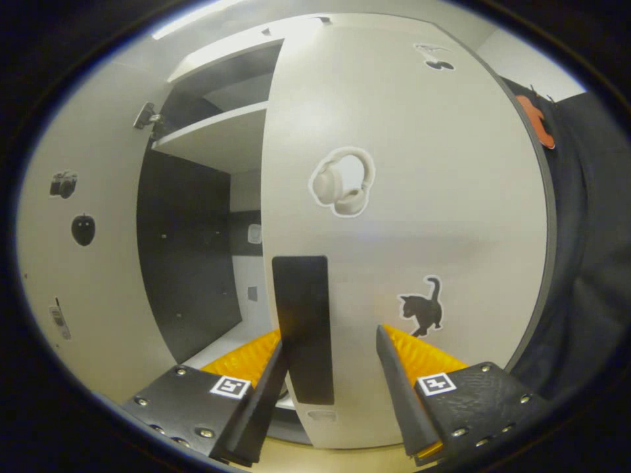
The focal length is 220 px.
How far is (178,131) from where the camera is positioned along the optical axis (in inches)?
9.36

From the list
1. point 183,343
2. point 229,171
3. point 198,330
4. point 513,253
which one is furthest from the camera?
point 229,171

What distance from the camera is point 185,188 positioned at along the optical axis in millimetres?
335

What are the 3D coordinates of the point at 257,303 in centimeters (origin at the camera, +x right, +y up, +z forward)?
(-15.8, -20.2, 52.4)

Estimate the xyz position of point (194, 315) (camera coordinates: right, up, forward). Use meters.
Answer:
(-0.241, -0.172, 0.340)

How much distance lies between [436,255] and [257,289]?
48.0cm

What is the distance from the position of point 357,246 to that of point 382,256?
0.02 metres

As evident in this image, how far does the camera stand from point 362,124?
0.435 ft

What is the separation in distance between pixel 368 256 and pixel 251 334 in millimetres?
434

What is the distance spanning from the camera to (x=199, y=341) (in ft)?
1.09

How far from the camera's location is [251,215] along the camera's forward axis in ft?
1.69

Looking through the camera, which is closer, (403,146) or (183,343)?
(403,146)

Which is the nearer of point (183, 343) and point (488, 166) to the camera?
point (488, 166)

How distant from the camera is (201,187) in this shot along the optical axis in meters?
0.39

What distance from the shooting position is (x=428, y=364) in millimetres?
79

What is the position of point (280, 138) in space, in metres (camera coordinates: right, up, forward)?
(-0.028, 0.085, 0.144)

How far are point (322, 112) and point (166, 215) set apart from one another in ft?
1.01

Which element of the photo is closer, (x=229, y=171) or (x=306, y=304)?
(x=306, y=304)

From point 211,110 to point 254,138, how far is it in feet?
0.69

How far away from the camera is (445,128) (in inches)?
4.74

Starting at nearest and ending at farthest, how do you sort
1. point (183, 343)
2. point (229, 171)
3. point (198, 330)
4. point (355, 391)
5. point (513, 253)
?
point (513, 253), point (355, 391), point (183, 343), point (198, 330), point (229, 171)

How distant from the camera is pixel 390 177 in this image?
0.432 feet

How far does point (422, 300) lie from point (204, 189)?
0.44 meters
